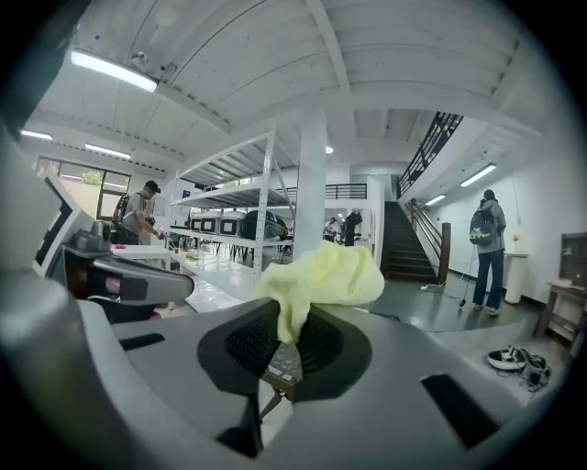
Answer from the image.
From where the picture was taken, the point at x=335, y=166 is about 21 ft away.
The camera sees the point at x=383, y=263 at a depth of 8 ft.
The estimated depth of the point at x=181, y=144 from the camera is 7 ft.
